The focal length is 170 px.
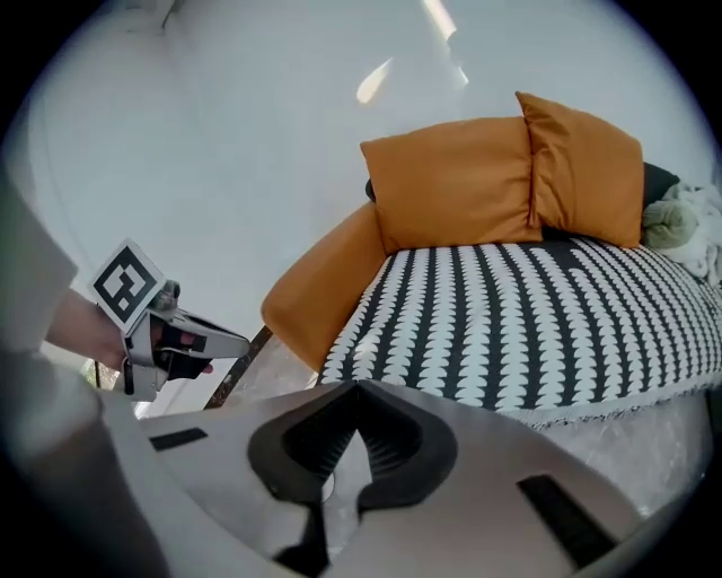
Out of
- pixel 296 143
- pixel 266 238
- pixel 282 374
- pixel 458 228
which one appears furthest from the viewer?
pixel 266 238

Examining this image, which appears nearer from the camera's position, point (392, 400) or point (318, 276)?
point (392, 400)

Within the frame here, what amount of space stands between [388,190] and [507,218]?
33.6 cm

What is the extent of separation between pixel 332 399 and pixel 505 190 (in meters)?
0.536

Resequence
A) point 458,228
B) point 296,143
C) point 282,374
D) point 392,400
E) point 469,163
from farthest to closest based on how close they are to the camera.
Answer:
point 282,374 → point 296,143 → point 458,228 → point 469,163 → point 392,400

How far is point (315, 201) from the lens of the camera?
749 mm

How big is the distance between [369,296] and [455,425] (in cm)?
36.9

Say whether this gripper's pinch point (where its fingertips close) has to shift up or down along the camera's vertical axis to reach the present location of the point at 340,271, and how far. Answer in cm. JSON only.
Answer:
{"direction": "up", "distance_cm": 9.7}

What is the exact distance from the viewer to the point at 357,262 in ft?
1.475

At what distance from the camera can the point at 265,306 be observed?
0.268m

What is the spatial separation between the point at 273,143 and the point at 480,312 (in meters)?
0.980

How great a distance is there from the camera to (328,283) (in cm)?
36.2

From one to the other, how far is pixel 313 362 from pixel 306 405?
1.014ft

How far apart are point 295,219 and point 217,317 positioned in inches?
27.99

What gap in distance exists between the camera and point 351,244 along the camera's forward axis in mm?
438

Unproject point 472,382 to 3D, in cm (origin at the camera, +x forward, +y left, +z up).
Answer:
(20.7, -16.3, -13.5)

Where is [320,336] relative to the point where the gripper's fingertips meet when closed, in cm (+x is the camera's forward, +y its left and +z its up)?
(23.4, 7.6, -4.3)

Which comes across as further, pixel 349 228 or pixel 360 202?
pixel 360 202

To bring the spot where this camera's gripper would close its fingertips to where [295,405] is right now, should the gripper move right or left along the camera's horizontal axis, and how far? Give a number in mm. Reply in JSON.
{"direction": "left", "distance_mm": 22}

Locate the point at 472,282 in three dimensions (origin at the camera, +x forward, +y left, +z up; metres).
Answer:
(0.325, -0.235, 0.016)

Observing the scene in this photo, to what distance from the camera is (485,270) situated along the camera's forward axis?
0.337 m

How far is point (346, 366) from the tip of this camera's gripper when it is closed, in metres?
0.219

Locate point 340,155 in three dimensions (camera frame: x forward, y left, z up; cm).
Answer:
(57.1, 8.4, 53.8)

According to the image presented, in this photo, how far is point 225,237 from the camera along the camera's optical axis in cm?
82.0

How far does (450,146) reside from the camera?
0.312 meters

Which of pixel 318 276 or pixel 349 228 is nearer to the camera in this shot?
pixel 318 276

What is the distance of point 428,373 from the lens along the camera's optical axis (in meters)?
0.244
